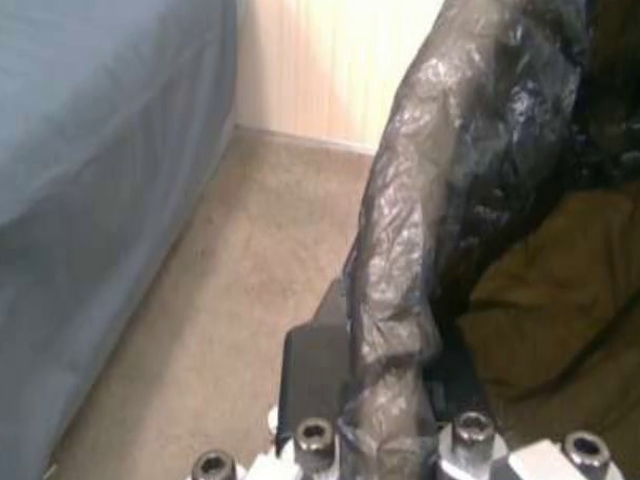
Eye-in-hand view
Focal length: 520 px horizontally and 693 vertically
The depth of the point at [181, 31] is 62.2 centimeters.
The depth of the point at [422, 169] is 11.4 centimeters.
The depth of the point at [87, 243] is 43.8 centimeters.
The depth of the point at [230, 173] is 93.6 centimeters.
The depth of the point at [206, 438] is 55.8 centimeters.
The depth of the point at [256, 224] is 83.7 centimeters.
